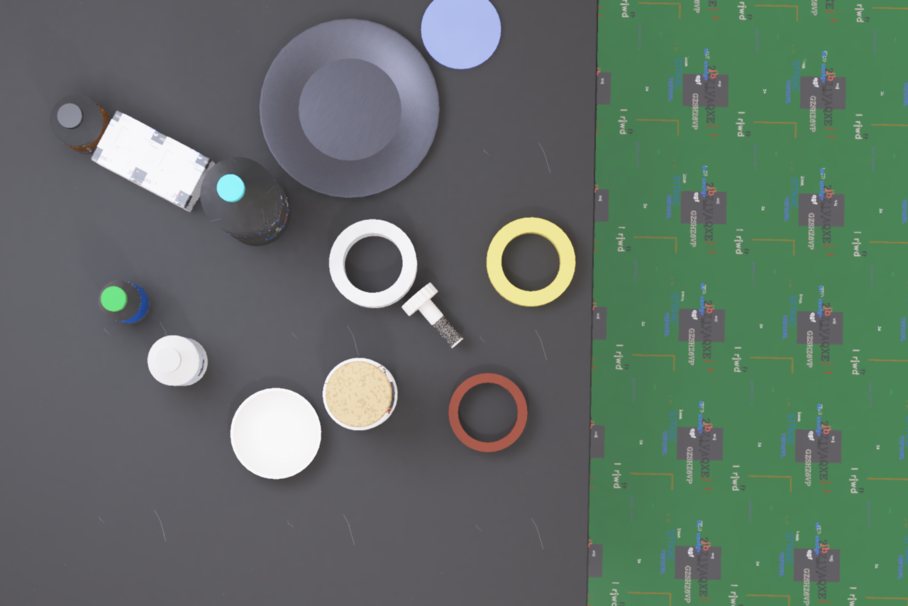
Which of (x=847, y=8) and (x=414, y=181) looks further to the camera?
(x=847, y=8)

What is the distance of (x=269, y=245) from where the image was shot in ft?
8.622

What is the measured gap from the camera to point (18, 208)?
263.0cm

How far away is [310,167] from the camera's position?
2620 mm

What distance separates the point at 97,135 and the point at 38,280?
215 mm

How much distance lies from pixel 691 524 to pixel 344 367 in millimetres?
1226

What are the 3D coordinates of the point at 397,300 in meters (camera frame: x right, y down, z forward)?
(-0.072, -0.003, 2.614)

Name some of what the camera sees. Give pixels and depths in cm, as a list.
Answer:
- bottle [124, 301]: 249.1 cm

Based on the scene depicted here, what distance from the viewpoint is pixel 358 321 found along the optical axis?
2.624m

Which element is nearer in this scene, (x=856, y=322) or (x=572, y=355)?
(x=572, y=355)

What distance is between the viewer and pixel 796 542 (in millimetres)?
3547

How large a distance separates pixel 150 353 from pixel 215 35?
1.410 ft

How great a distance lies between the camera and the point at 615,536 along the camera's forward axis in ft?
11.639

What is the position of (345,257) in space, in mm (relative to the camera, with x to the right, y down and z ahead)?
(-139, -58, 2613)

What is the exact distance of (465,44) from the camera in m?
2.635

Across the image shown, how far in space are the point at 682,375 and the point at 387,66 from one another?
1.130 m

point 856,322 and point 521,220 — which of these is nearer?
point 521,220

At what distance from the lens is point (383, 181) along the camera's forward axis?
2617mm
